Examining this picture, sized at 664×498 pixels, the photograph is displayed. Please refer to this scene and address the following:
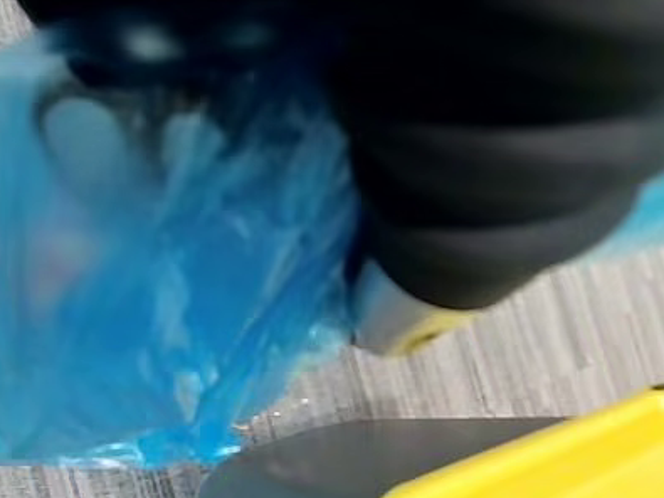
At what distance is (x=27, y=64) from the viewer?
0.073 meters

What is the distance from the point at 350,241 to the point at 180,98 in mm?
34

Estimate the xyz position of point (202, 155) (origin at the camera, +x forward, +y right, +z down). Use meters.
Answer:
(0.078, -0.020, -0.014)

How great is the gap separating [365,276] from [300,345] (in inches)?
0.67

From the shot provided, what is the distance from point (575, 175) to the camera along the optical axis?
0.059 metres

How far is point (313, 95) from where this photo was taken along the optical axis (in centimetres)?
7.5

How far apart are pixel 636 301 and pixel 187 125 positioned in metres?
1.179

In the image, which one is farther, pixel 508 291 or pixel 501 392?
pixel 501 392

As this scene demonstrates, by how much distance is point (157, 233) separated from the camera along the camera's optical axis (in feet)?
0.255

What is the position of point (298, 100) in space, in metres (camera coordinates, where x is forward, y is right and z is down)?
(0.076, -0.005, -0.021)

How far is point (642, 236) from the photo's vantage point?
0.072m

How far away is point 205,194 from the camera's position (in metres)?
0.079

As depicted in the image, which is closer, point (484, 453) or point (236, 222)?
point (236, 222)

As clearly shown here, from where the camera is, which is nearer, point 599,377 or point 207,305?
point 207,305

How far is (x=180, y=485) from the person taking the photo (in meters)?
0.559

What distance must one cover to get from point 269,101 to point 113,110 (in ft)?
0.076

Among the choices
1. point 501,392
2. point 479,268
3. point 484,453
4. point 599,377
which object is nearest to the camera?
point 479,268

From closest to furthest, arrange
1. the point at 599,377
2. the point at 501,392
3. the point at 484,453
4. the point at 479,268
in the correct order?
the point at 479,268
the point at 484,453
the point at 501,392
the point at 599,377

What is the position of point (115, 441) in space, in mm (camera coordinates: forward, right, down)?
(78, -35, 31)

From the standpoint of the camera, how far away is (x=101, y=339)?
76mm

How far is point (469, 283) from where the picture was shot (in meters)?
0.074

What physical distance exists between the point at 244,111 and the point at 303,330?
37 millimetres
